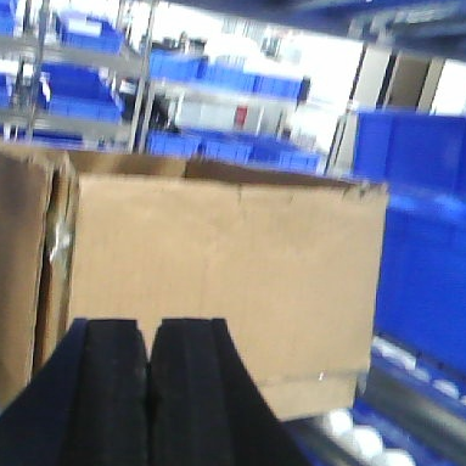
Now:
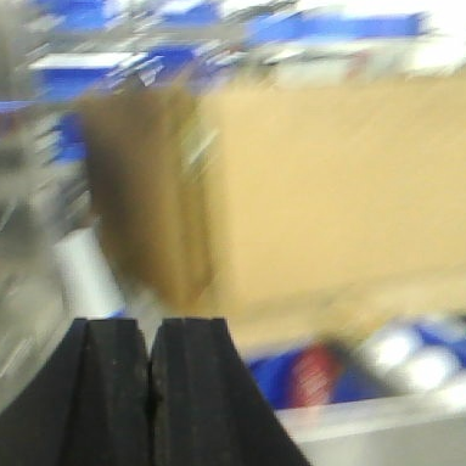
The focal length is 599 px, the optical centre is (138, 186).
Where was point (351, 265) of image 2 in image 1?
hidden
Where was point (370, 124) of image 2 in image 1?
[237, 227]
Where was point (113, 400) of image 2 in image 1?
on the gripper
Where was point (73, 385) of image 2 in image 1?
on the gripper
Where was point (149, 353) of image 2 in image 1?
on the gripper
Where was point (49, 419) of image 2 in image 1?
on the gripper
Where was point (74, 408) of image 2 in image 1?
on the gripper
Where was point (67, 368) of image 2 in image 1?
on the gripper
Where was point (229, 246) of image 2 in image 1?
hidden
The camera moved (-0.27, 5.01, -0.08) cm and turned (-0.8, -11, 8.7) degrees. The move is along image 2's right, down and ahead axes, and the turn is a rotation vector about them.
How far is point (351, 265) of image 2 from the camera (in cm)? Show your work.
In image 1: hidden, so can't triangulate
Estimated depth ≈ 43.4 cm
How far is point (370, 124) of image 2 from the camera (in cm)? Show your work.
In image 1: (237, 227)
Lens distortion: small
Corrected for the turn = (237, 227) rotated by (0.8, 11, -8.7) degrees = (365, 195)
Disparity in y = 195 - 124 = 71 px
Pixels from centre = 195 - 186 = 9 px
Depth = (focal length × move down - pixels from centre × move ahead) / disparity = (599 × 5.01 - 9 × (-0.08)) / 71 = (3000.99 - (-0.72)) / 71 = 3001.71 / 71 = 42.3 cm
